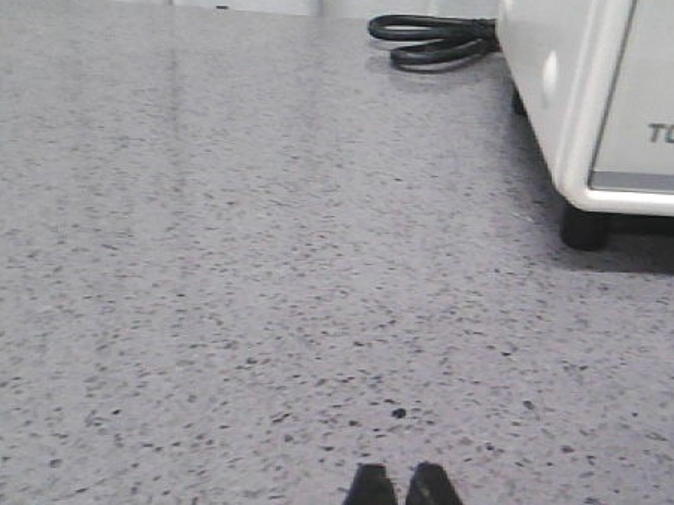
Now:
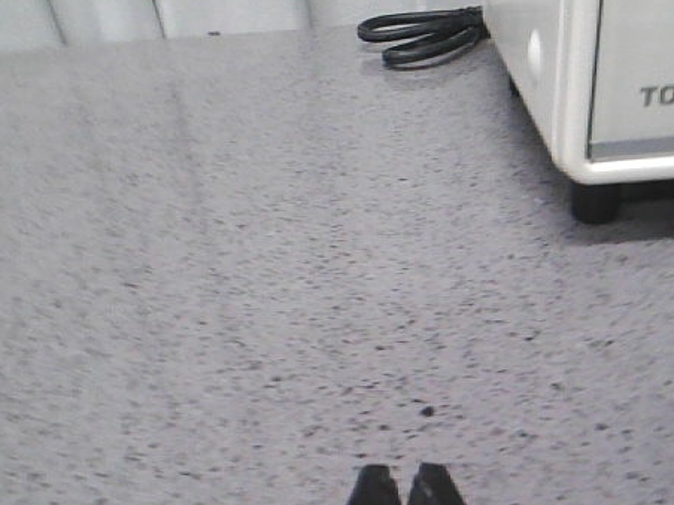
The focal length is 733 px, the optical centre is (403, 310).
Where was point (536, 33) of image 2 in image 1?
[554, 54]
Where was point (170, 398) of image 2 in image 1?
[139, 367]
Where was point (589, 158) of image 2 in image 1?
[590, 185]
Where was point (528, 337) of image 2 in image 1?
[505, 352]
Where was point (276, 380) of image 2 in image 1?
[250, 362]
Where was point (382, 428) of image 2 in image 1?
[352, 423]
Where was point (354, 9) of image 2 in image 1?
[365, 4]
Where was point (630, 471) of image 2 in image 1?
[589, 496]
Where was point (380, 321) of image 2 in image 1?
[362, 317]
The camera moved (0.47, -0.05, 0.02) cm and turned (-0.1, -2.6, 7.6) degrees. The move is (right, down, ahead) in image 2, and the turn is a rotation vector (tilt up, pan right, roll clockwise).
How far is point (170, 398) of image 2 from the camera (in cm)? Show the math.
Match in image 1: (139, 367)
Lens distortion: small
Without the rotation = (139, 367) rotated by (0.1, 2.6, -7.6) degrees = (186, 397)
Disparity in x = 186 - 170 = 16 px
Pixels from centre = 186 - 403 = -217 px
Depth = (focal length * move right - pixels from centre * move ahead) / disparity = (733 * 0.47 - (-217) * 0.02) / 16 = (344.51 - (-4.34)) / 16 = 348.85 / 16 = 21.8 cm
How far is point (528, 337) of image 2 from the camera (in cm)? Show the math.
Match in image 1: (505, 352)
Lens distortion: small
Without the rotation = (505, 352) rotated by (0.1, 2.6, -7.6) degrees = (544, 335)
Disparity in x = 544 - 528 = 16 px
Pixels from centre = 544 - 403 = 141 px
Depth = (focal length * move right - pixels from centre * move ahead) / disparity = (733 * 0.47 - 141 * 0.02) / 16 = (344.51 - 2.82) / 16 = 341.69 / 16 = 21.4 cm
